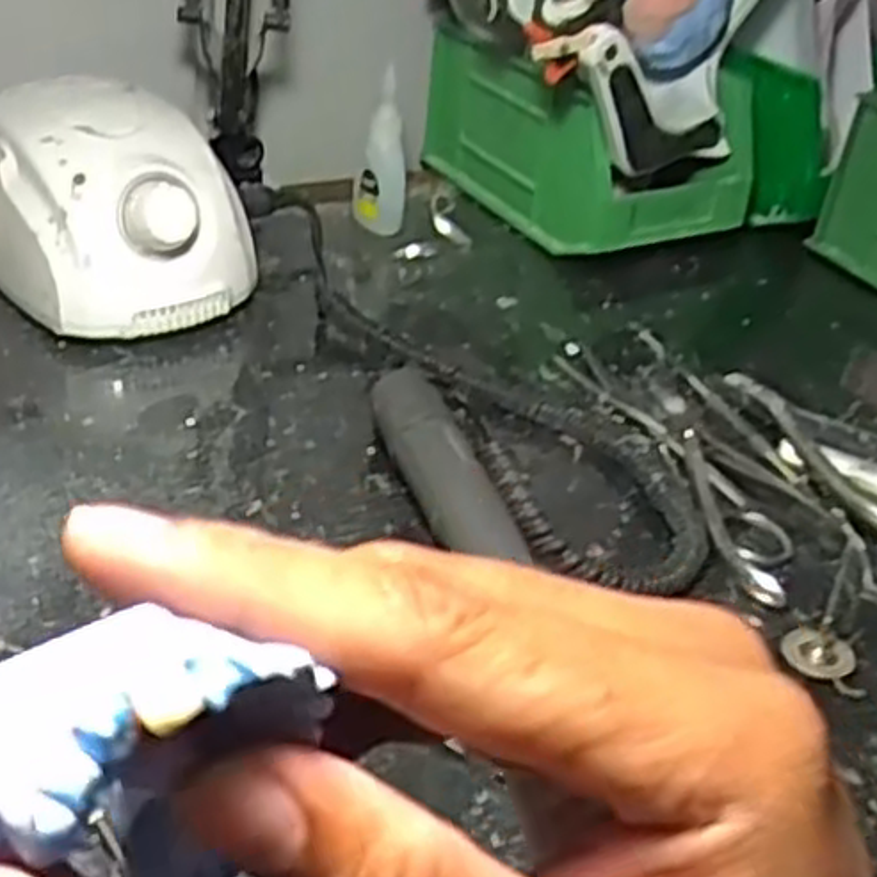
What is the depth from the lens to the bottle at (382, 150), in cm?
59.4
